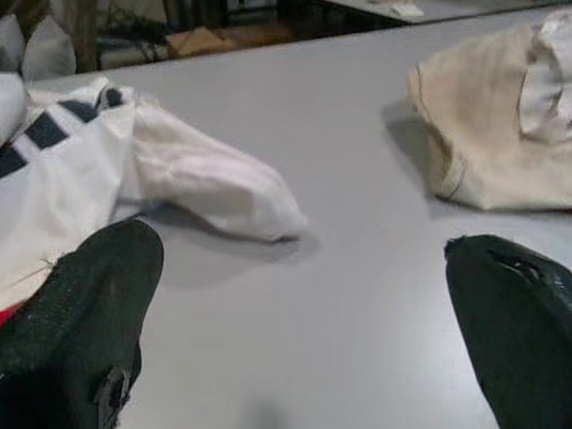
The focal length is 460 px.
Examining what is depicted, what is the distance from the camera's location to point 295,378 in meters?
0.234

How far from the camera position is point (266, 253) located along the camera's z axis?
0.318m

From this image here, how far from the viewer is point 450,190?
0.371m

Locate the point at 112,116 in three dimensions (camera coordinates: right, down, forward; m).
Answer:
(-0.130, -0.074, 0.337)

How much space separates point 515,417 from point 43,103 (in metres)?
0.351

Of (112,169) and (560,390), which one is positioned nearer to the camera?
(560,390)

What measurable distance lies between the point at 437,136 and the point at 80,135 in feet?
0.999

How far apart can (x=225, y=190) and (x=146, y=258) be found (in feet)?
0.724

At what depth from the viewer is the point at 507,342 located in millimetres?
79

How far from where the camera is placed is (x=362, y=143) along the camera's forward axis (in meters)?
0.461

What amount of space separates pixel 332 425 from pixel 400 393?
0.038 meters

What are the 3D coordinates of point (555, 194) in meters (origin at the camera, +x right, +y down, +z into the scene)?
(0.207, -0.015, 0.360)

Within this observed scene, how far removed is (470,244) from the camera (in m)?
0.090

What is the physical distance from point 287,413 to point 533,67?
40.5 centimetres

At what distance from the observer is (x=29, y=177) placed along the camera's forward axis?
0.957ft

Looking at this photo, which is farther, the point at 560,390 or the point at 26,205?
the point at 26,205

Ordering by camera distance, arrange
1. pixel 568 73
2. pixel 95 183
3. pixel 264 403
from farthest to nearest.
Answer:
pixel 568 73 → pixel 95 183 → pixel 264 403

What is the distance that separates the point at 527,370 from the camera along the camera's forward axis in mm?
74

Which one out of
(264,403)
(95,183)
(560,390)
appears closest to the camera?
(560,390)

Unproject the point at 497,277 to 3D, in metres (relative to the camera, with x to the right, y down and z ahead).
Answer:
(0.037, 0.011, 0.081)

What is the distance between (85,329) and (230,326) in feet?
0.670

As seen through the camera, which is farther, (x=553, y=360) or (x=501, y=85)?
(x=501, y=85)

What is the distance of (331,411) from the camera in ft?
0.716
